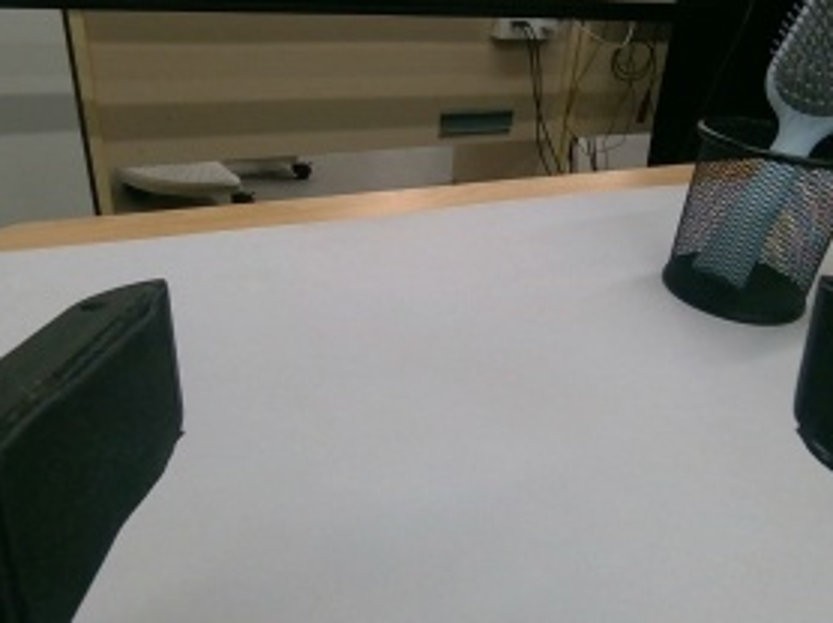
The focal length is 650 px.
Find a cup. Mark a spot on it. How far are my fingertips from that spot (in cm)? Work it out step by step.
Where the fingertips would meet: pixel (473, 307), depth ~ 11.4 cm
Cup: pixel (768, 196), depth ~ 34.1 cm
Forward = object depth - fingertip depth = 34.1 - 11.4 = 22.7 cm
Right of the fingertips ~ 17.5 cm
Down from the fingertips ~ -4.3 cm
Straight-line distance = sqrt(forward**2 + right**2 + down**2) = sqrt(22.7**2 + 17.5**2 + (-4.3)**2) = 29.0 cm
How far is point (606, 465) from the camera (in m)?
0.258
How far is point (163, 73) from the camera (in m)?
1.322
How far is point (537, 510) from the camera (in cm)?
23.5
